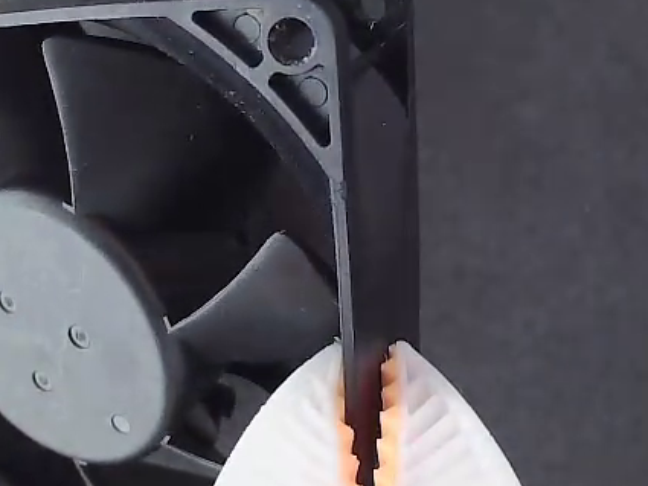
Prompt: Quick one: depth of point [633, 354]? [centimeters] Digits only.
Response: 34.9

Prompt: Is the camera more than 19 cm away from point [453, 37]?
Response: yes

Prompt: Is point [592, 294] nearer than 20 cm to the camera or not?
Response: no

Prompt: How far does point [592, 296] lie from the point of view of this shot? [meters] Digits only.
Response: 0.355

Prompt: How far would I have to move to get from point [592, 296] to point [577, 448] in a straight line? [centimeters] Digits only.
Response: 7.3

